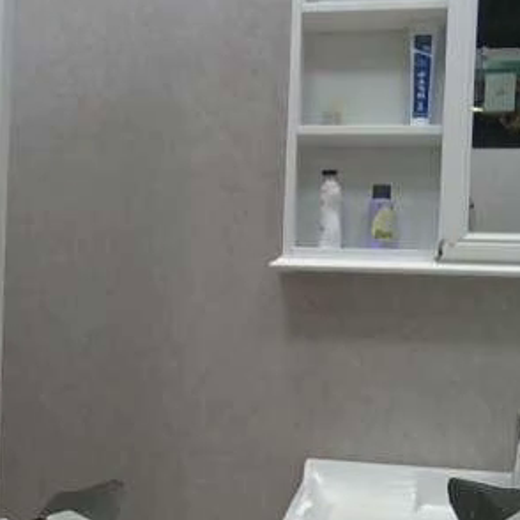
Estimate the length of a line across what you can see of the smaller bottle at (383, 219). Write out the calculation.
Physical size ≈ 11.2 cm
Edges: (383, 184), (383, 246)
Size in the image = 246 - 184 = 62 px
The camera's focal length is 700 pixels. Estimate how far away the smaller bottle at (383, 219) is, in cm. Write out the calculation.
Distance = focal length × physical size / size in the image = 700 × 11.2 / 62 = 126.5 cm
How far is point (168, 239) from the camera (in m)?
1.41
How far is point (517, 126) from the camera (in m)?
1.19
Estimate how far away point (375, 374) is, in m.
1.34
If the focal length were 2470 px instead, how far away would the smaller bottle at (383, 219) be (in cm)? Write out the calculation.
Distance = focal length × physical size / size in the image = 2470 × 11.2 / 62 = 446.2 cm
